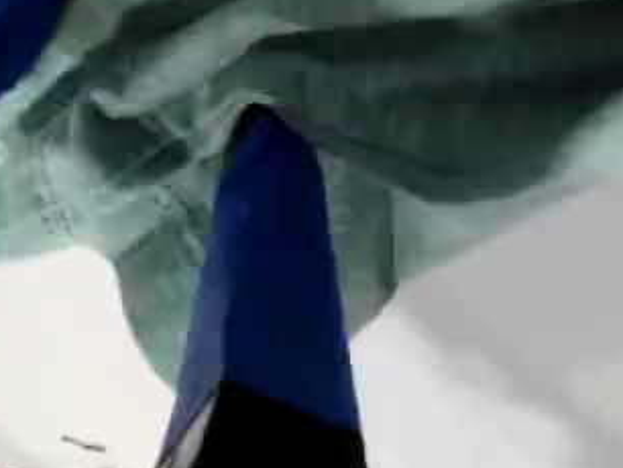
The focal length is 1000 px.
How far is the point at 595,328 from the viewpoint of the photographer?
17.5 cm

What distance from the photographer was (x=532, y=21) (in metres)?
0.121

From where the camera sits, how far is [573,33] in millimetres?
120

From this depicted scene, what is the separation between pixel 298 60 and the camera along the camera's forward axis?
13.0 cm

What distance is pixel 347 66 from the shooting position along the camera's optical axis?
0.129 meters

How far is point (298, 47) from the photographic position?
0.130m

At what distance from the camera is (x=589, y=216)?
0.156m

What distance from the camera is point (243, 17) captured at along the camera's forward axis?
12.7 cm

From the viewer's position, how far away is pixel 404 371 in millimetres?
196

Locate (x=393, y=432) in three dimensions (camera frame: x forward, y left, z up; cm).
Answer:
(21.2, -1.7, -4.1)
